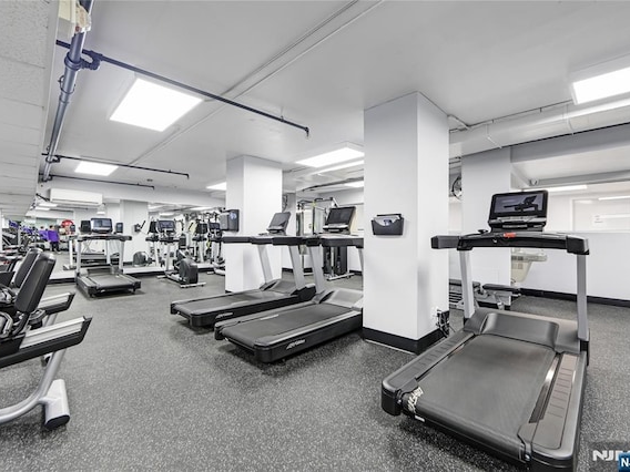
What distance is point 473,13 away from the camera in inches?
81.3

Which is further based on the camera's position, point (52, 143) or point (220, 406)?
point (52, 143)

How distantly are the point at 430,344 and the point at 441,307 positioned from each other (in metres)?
0.44

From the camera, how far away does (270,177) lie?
598 cm

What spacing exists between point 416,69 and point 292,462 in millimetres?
3219

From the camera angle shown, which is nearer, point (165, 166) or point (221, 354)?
point (221, 354)

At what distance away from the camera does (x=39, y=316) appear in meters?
2.38

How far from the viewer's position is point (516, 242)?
8.28 ft

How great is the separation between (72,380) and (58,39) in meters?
2.82

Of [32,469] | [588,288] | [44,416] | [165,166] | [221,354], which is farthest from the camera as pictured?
[165,166]

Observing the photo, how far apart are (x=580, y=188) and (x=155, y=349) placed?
10292 millimetres

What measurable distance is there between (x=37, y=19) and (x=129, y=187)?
8.57 metres

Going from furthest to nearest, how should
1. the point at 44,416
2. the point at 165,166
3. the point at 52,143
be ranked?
1. the point at 165,166
2. the point at 52,143
3. the point at 44,416

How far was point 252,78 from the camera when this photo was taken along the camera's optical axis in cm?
285

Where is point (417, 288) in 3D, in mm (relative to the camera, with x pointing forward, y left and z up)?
(3025, -1065, -553)

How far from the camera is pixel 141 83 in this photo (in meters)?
2.78

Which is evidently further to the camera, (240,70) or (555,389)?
(240,70)

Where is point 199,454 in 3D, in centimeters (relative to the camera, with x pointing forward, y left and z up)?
(155, 64, -121)

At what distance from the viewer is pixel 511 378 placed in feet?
6.49

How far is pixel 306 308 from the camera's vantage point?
3845 mm

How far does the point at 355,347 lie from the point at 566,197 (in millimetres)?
9381

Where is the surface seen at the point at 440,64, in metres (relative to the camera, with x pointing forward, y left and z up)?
(2.66, -1.15, 1.57)

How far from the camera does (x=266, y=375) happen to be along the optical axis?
8.08 feet
